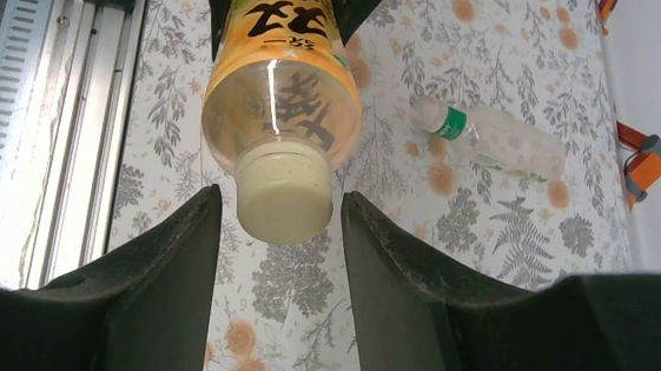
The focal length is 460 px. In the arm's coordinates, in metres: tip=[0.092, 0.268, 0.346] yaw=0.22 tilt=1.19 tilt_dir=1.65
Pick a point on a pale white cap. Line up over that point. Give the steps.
Pale white cap: pixel (429, 112)
Where the gripper would land: (280, 200)
Offset right in the picture ≈ 0.288 m
Offset up in the picture ≈ 0.170 m
Picture right, in the arm's axes = (cos(yaw), sin(yaw)) = (cos(0.22), sin(0.22)) = (0.976, 0.218)
Picture up, in the arm's axes = (-sin(yaw), cos(yaw)) = (-0.218, 0.976)
Move = offset right × picture right + offset up × picture up = 0.288 × (0.976, 0.218) + 0.170 × (-0.218, 0.976) = (0.244, 0.229) m
Target = tip + move = (0.092, 0.268) + (0.244, 0.229) = (0.336, 0.497) m
Distance to move = √(0.244² + 0.229²) = 0.335 m
Already lined up (within 0.02 m)? 0.335 ≥ 0.02, so no
